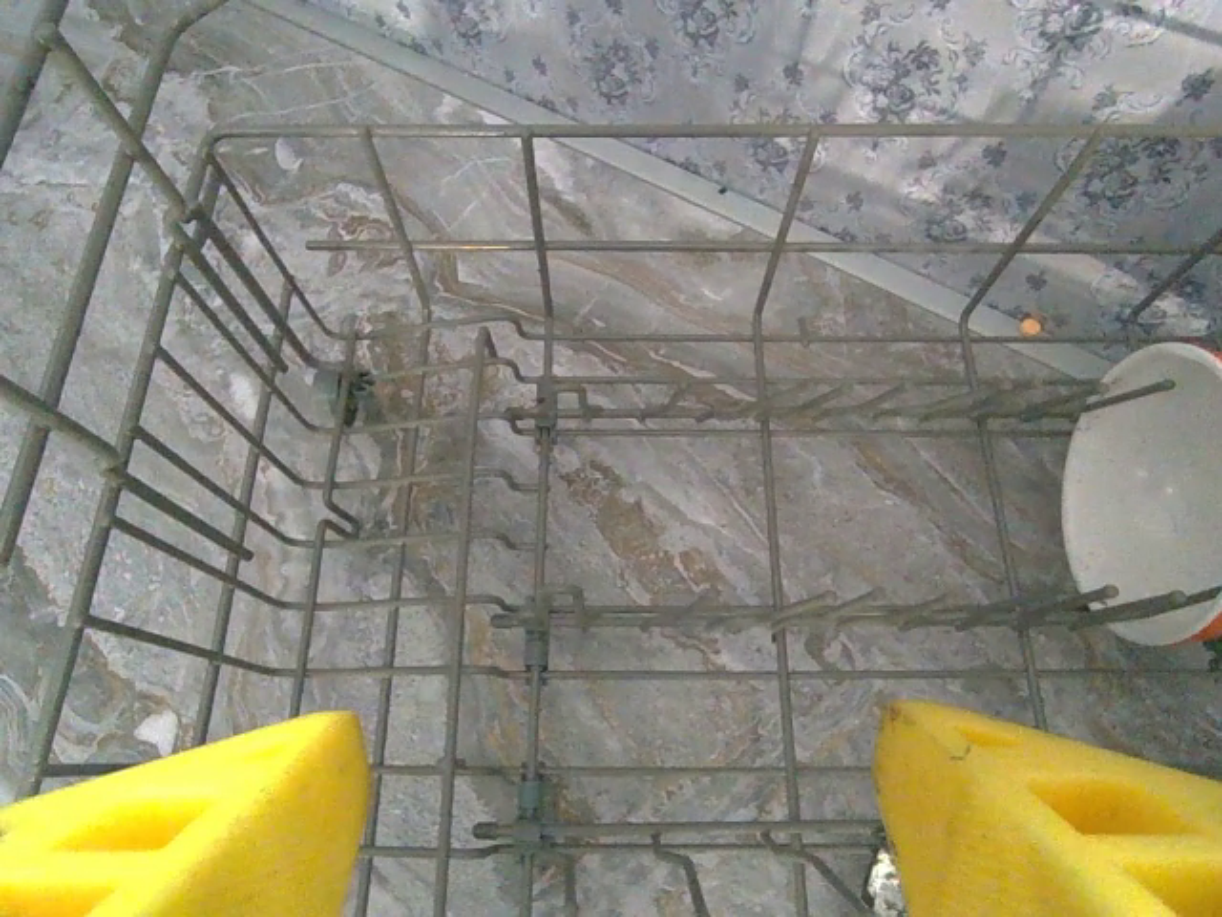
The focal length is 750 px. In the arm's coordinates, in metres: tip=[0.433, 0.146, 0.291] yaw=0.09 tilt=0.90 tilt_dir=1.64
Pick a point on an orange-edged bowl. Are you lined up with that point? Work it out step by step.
Orange-edged bowl: pixel (1146, 493)
Spot straight below the gripper: (610, 806)
Offset right in the image ~ 0.230 m
Offset up in the image ~ 0.114 m
Image right, in the arm's axes = (cos(yaw), sin(yaw)) = (cos(0.09), sin(0.09)) = (0.996, 0.090)
Image up, in the arm's axes = (-sin(yaw), cos(yaw)) = (-0.090, 0.996)
Move = offset right * image right + offset up * image up = 0.230 * (0.996, 0.090) + 0.114 * (-0.090, 0.996) = (0.219, 0.134) m
Goal = tip + move = (0.433, 0.146) + (0.219, 0.134) = (0.652, 0.280) m
Distance to move = sqrt(0.219**2 + 0.134**2) = 0.257 m
Lined up (within 0.02 m)? 0.257 >= 0.02, so no
